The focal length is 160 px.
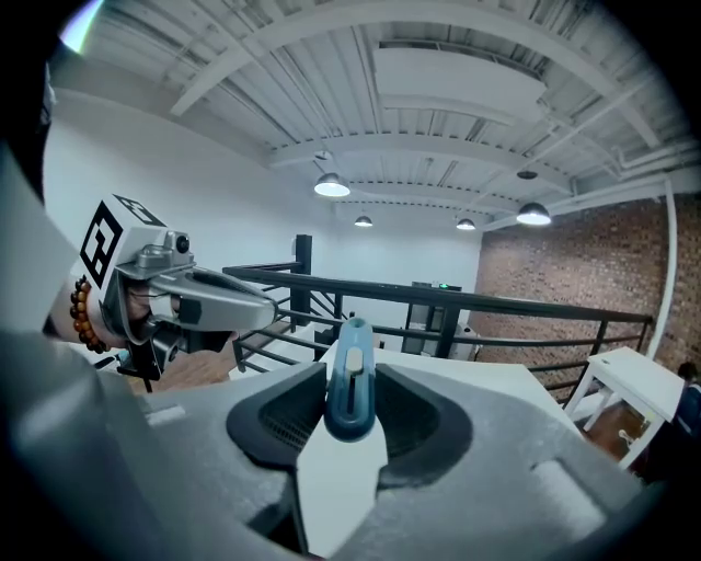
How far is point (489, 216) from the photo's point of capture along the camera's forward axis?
485.4 centimetres

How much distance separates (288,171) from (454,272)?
6255mm

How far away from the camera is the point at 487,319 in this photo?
444.4 centimetres

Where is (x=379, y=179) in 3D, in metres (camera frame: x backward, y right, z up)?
(-3.733, 0.691, 2.580)

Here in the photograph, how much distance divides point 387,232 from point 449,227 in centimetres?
235.2

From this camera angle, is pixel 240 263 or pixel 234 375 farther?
pixel 240 263

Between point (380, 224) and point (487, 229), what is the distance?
3.905 m

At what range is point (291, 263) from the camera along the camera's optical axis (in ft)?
6.033

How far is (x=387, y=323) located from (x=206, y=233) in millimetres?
6439

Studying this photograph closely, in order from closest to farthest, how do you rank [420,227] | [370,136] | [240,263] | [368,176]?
[370,136]
[240,263]
[368,176]
[420,227]

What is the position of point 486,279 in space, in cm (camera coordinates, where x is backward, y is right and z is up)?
(-477.6, 464.3, 6.8)

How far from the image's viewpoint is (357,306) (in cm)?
668.1

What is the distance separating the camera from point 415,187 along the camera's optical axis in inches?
149.66

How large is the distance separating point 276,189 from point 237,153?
1104 millimetres

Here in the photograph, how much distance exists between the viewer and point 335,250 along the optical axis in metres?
6.470

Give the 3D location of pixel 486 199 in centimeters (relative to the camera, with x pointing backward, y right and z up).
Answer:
(-338.9, 356.2, 216.7)

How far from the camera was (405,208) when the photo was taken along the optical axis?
560.3 centimetres

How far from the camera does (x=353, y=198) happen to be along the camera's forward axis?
17.884 ft

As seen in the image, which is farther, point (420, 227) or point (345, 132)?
point (420, 227)

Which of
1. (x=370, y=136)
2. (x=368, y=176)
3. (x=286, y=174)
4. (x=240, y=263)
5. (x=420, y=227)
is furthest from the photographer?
(x=420, y=227)

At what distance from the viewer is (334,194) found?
2.370 metres

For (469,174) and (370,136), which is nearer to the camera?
(370,136)

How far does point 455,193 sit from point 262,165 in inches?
175.83
